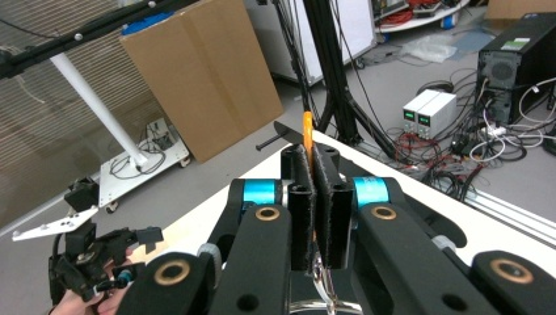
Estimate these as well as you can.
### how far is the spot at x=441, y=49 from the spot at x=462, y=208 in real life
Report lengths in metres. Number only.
2.04

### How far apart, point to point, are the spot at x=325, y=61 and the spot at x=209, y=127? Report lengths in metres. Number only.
0.93

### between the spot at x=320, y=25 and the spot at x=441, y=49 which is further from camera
spot at x=441, y=49

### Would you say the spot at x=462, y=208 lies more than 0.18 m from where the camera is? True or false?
true

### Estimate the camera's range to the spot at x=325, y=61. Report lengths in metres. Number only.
1.33

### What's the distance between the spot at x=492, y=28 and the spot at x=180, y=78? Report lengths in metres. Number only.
2.18

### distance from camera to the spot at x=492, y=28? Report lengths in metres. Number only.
2.01

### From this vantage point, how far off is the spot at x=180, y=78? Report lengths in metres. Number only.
1.69

